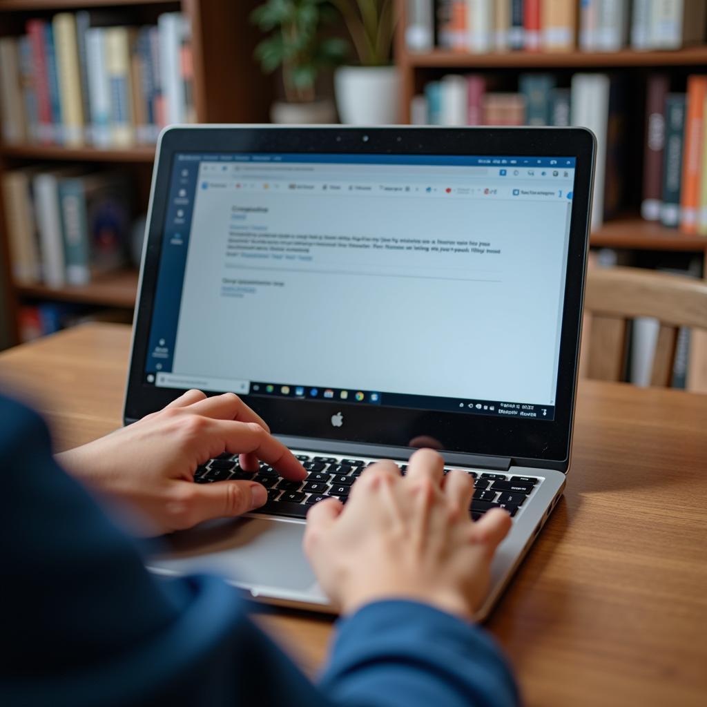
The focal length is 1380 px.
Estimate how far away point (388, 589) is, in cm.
76.3
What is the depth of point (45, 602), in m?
0.61
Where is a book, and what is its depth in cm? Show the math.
Location: (597, 123)
Edge pixels: (589, 74), (600, 225)
Size in pixels = sqrt((600 - 589)**2 + (225 - 74)**2) = 151 px
True size ~ 21.2 cm
Distance from the camera = focal length * true size / size in pixels = 1380 * 21.2 / 151 = 193.7 cm
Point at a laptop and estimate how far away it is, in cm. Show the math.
Location: (369, 320)
Edge pixels: (124, 408), (584, 241)
Size in pixels = sqrt((584 - 124)**2 + (408 - 241)**2) = 489 px
True size ~ 36.8 cm
Distance from the camera = focal length * true size / size in pixels = 1380 * 36.8 / 489 = 103.9 cm
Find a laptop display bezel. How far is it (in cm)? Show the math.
Location: (382, 415)
Edge pixels: (148, 228), (576, 342)
Size in pixels = sqrt((576 - 148)**2 + (342 - 228)**2) = 443 px
True size ~ 33.3 cm
Distance from the camera = focal length * true size / size in pixels = 1380 * 33.3 / 443 = 103.7 cm
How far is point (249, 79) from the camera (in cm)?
228.0
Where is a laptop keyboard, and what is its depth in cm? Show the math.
Location: (344, 480)
Edge pixels: (194, 478), (530, 492)
Size in pixels = sqrt((530 - 194)**2 + (492 - 478)**2) = 336 px
True size ~ 23.8 cm
Distance from the camera = focal length * true size / size in pixels = 1380 * 23.8 / 336 = 97.8 cm
